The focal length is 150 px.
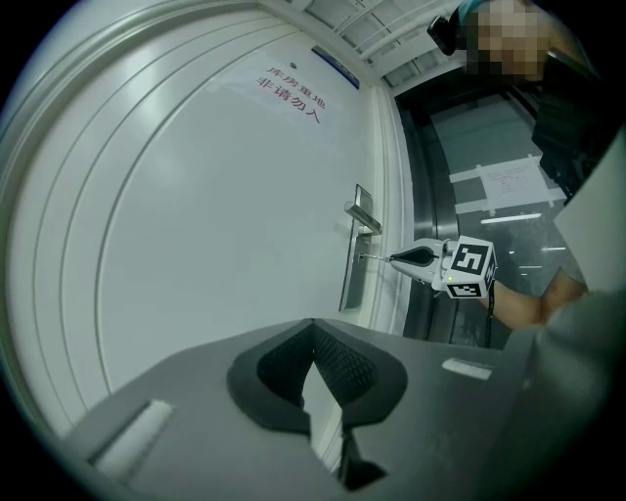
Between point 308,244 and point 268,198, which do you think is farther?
point 308,244

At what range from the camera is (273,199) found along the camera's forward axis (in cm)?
23.9

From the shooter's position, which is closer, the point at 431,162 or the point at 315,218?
the point at 315,218

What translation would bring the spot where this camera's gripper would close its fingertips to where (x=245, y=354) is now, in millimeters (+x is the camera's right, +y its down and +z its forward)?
(-40, -1, -52)

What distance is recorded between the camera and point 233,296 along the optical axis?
0.643 feet

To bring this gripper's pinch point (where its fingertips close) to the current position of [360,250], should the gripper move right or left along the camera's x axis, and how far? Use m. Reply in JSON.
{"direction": "right", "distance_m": 0.110}

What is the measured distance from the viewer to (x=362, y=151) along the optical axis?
410 millimetres

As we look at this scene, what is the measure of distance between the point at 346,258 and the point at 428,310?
43.4 cm

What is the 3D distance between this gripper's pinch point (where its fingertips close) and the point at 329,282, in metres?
0.20

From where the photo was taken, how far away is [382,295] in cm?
36.2

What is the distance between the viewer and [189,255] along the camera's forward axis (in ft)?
0.54

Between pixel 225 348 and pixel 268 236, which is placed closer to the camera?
pixel 225 348

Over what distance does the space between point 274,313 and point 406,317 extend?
0.54 metres

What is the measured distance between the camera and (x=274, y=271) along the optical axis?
0.774ft

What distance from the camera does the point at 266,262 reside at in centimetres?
22.9

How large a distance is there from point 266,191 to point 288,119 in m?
0.18

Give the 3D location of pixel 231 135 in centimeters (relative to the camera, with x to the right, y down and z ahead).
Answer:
(-13.6, -18.7, 19.2)

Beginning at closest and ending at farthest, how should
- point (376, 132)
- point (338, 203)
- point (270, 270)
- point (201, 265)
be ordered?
point (201, 265), point (270, 270), point (338, 203), point (376, 132)

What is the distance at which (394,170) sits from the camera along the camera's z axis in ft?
1.48

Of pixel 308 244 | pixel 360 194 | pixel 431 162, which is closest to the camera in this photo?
pixel 308 244

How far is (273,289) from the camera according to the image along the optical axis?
0.767 ft

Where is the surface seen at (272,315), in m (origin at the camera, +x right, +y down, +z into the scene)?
(-0.068, 0.115, 0.230)

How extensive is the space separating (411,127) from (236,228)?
1.11 m

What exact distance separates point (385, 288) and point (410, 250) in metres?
0.14

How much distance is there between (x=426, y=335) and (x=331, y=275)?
564 millimetres

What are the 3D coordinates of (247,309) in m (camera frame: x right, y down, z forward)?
(-0.100, 0.097, 0.207)

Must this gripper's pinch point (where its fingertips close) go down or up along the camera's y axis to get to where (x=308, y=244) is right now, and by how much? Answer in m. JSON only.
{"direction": "up", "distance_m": 0.059}
